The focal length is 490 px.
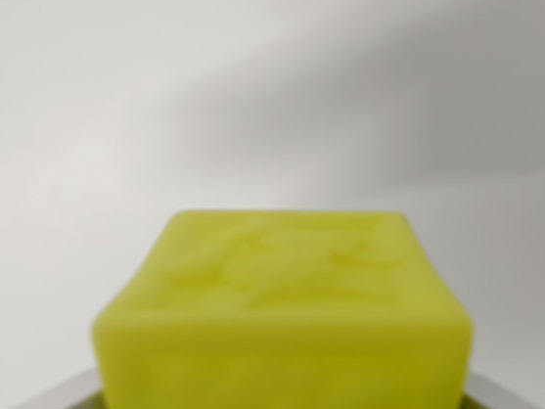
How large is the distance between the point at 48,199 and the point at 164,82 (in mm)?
80

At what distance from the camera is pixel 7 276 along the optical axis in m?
0.253

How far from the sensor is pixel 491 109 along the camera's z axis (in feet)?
0.723

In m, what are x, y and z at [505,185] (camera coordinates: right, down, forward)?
(0.109, -0.009, 0.230)

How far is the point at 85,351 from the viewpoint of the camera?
263mm

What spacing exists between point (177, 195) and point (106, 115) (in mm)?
47

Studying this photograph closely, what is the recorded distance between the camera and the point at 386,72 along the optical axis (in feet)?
0.715

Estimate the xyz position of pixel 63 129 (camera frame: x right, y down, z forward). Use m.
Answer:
(-0.095, -0.034, 0.231)

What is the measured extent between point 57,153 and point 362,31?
14.8 cm

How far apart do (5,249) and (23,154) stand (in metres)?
0.050

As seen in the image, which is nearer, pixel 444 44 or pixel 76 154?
pixel 444 44

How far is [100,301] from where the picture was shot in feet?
0.836

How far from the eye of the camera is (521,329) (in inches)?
9.85

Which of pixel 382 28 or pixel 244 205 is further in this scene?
pixel 244 205

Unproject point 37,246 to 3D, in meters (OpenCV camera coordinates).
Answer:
(-0.114, 0.020, 0.248)

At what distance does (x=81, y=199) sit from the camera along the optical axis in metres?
0.240

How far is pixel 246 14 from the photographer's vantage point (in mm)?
214

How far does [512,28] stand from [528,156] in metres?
0.057

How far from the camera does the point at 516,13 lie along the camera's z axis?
20.9 cm

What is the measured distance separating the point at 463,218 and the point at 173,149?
141 mm
